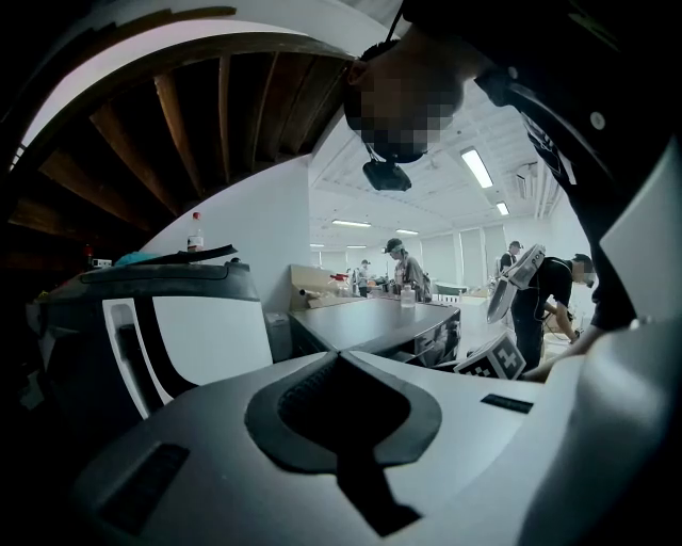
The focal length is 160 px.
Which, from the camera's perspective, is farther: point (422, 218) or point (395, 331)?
point (422, 218)

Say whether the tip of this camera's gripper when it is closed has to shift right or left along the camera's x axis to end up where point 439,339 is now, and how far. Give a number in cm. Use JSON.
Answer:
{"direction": "right", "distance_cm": 31.6}

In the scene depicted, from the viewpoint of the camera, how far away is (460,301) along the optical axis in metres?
2.76

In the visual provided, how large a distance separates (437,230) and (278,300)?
540.2 cm

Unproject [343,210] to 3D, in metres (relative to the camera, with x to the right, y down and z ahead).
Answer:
(0.188, -1.569, 3.818)

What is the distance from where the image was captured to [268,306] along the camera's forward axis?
154.3 centimetres

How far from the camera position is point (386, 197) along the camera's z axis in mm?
3141

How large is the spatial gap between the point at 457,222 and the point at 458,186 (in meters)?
2.32

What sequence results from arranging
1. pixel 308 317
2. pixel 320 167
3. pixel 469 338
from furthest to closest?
pixel 469 338 → pixel 320 167 → pixel 308 317

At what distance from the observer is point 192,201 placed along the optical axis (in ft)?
3.52

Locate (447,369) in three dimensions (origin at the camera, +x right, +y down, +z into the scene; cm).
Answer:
(23.7, 20.4, 27.3)

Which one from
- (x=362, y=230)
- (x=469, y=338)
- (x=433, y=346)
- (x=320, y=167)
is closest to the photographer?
(x=433, y=346)

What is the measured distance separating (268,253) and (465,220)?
5.25 m

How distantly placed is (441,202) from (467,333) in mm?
2827

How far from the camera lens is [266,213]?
4.958 ft

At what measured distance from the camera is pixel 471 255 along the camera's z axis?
13.890ft

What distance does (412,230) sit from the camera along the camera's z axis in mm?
4990

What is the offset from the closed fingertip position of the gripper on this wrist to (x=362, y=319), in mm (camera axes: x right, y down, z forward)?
(90, 113, 463)

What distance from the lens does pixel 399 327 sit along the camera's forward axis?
44.8 centimetres

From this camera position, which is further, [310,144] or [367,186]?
[367,186]

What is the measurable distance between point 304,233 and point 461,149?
83.83 inches

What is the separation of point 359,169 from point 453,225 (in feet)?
13.34

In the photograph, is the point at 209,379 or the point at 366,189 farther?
the point at 366,189

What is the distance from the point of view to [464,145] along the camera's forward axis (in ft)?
4.14

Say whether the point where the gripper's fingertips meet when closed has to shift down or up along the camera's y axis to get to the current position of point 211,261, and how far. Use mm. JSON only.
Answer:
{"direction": "up", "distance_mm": 163}

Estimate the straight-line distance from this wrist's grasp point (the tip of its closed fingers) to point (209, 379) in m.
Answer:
0.34

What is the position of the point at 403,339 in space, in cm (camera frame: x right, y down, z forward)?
(16.6, 16.2, 36.4)
